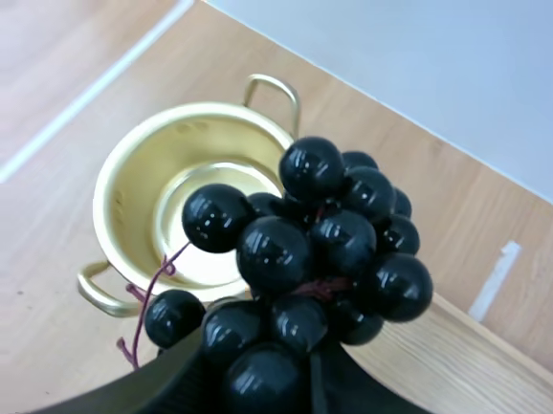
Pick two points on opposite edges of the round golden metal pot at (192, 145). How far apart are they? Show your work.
Physical span ≈ 18.7 cm
Edges: (102, 248), (293, 89)
Span in pixels = √((293 - 102)² + (248 - 89)²) = 249 px
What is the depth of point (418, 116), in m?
0.378
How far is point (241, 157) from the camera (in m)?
0.356
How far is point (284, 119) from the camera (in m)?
0.389
